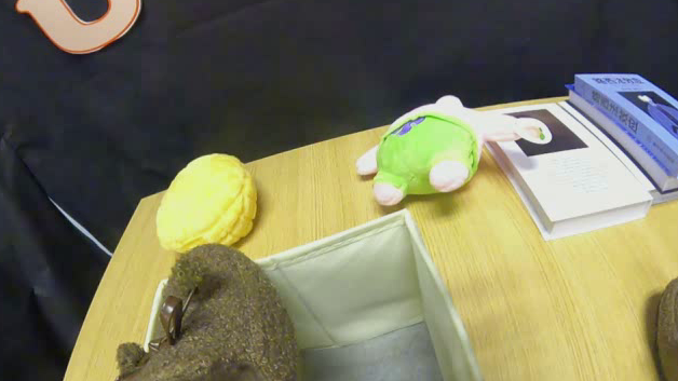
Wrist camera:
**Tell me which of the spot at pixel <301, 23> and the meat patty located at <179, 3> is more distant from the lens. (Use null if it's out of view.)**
null

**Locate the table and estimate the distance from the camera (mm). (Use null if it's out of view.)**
<582, 301>, 282 mm

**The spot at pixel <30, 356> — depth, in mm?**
About 610 mm

